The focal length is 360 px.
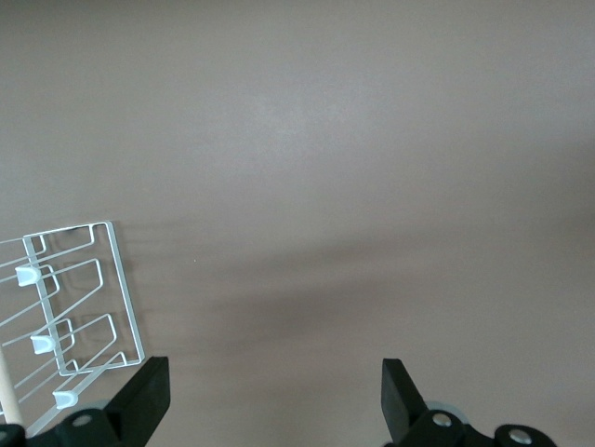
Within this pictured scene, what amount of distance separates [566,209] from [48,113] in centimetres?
76.3

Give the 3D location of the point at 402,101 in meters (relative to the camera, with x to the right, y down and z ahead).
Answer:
(0.142, -0.177, 0.503)

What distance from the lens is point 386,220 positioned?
0.526 m

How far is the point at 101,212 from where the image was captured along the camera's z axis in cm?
53.3

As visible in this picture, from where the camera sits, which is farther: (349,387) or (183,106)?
(349,387)

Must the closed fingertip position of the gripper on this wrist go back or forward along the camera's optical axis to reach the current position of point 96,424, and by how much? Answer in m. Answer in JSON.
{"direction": "back", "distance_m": 0.063}

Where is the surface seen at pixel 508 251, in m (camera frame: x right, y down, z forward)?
(0.307, 0.036, 0.529)

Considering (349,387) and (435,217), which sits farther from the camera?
(349,387)

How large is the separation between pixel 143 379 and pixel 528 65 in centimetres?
59.0

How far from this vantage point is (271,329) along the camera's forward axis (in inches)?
21.72

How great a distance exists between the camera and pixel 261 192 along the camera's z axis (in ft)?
1.719

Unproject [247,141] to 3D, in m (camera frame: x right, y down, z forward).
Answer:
(-0.075, -0.123, 0.515)

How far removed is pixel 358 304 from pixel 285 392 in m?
0.183

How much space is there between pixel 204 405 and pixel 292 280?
250 millimetres

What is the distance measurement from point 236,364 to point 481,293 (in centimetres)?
38.9

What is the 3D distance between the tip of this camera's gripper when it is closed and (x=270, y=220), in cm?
37.4

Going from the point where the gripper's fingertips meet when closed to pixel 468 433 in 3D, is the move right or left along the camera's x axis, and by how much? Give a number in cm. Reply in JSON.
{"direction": "right", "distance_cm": 5.7}

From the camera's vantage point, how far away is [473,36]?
19.27 inches

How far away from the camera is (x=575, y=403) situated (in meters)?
0.559

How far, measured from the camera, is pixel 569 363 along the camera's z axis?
0.550 meters

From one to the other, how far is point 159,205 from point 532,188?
1.781 ft

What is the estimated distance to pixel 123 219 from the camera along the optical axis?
53.4cm

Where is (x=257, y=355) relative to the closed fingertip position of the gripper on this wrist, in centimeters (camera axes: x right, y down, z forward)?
(-5.6, 13.6, 39.4)

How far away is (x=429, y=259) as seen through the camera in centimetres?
53.2

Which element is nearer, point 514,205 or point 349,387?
point 514,205
